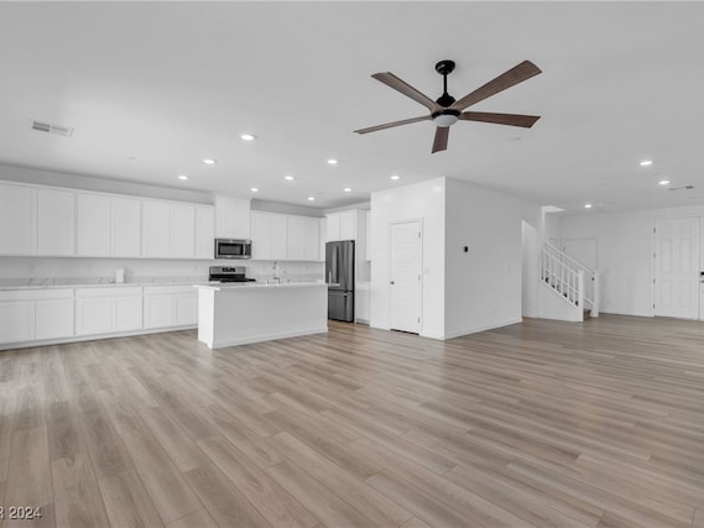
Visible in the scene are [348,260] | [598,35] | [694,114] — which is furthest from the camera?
[348,260]

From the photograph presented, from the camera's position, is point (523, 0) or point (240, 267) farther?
point (240, 267)

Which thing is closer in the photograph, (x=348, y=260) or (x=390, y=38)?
(x=390, y=38)

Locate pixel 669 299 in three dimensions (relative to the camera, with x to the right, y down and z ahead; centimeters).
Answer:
(813, 92, 871)

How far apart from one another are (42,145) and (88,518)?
483cm

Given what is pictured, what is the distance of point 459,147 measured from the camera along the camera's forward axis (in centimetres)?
446

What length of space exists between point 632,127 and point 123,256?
7745mm

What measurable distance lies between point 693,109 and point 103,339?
8.40 metres

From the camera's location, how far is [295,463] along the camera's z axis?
7.46 ft

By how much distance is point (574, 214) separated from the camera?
33.5 feet

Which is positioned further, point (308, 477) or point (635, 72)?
point (635, 72)

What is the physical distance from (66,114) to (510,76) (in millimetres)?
4177

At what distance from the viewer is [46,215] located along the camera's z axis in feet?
19.3

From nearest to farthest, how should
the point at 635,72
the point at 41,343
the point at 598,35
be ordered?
the point at 598,35 < the point at 635,72 < the point at 41,343

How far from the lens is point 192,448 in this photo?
2480mm

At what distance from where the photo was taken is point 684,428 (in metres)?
2.66

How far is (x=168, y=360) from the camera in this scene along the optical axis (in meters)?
4.78

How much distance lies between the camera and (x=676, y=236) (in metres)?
8.61

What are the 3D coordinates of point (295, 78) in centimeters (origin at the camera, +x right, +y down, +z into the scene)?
(-45, -150, 289)

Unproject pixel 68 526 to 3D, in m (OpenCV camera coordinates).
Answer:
(-1.35, 1.25, 1.76)

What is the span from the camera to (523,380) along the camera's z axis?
12.6 feet

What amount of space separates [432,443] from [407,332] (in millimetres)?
4145

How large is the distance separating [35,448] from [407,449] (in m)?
2.53
